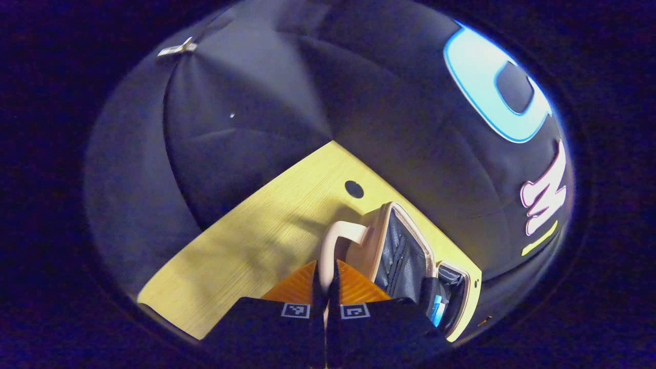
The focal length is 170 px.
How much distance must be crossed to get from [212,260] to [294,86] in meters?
0.426

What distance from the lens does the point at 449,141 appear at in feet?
0.903

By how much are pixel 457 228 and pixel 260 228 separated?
2.026 feet

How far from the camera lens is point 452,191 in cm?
36.9

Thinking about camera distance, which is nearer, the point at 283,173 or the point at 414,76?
the point at 414,76

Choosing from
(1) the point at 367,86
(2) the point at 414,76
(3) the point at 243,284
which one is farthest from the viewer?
(1) the point at 367,86

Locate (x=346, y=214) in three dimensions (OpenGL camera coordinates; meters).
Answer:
(0.031, -0.065, -0.344)

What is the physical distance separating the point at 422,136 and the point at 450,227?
0.413 m

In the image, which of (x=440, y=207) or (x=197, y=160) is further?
(x=440, y=207)

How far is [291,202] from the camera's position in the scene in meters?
0.300

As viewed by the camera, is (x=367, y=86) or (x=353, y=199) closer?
(x=367, y=86)

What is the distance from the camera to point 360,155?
1.606 feet

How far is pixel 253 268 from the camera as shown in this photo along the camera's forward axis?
0.188m

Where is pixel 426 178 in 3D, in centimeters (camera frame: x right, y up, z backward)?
(25.7, 3.0, -39.7)

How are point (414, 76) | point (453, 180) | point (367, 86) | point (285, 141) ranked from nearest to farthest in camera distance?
point (414, 76) → point (367, 86) → point (453, 180) → point (285, 141)

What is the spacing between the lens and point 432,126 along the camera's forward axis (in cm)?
27.7

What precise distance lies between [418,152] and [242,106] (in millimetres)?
435

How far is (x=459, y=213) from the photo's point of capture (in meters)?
0.403

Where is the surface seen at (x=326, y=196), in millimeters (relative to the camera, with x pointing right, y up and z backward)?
(-10, -20, -354)

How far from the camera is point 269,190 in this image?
29.4 cm

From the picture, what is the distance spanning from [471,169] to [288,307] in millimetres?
431

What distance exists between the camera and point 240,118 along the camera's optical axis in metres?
0.321

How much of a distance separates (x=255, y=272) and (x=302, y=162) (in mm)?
289
